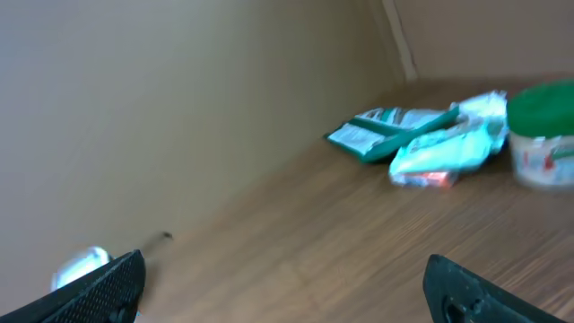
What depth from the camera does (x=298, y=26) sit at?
598mm

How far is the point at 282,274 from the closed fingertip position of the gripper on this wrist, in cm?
29.6

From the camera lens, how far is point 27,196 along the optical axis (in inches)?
20.06

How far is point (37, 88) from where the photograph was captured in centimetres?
47.6

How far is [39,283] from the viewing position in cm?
55.1

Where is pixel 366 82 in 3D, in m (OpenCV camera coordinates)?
(0.194, -0.183, 0.686)

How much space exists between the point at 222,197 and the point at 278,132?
0.616 feet

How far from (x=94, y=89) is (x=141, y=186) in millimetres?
194

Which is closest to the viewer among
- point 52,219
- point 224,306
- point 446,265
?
point 446,265

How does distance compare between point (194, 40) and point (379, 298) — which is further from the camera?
point (194, 40)

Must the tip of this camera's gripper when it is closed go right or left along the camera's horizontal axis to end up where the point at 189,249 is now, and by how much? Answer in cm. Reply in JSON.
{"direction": "left", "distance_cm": 17.5}

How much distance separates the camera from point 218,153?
60.7 cm

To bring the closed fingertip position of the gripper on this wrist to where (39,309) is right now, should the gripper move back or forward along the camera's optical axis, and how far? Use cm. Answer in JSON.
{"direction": "back", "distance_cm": 3.6}

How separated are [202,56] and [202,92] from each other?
6.7cm

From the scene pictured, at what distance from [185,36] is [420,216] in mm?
490

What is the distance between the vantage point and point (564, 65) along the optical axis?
1.401 feet

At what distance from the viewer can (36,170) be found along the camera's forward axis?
0.51 metres

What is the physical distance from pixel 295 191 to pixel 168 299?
26.7 centimetres

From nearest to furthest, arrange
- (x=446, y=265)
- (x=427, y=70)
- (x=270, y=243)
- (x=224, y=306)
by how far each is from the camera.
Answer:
(x=446, y=265) → (x=224, y=306) → (x=270, y=243) → (x=427, y=70)

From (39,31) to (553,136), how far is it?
27.16 inches

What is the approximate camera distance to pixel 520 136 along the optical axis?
0.28m

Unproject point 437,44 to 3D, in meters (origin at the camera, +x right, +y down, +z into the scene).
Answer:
(0.318, -0.241, 0.600)

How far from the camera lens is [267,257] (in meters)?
0.41

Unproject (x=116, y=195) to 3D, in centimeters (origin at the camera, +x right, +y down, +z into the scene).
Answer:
(-32.5, 6.7, 55.9)

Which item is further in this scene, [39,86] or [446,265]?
[39,86]

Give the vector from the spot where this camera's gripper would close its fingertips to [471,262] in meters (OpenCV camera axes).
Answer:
(0.172, 0.059, 0.170)

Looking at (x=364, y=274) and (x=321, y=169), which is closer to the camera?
(x=364, y=274)
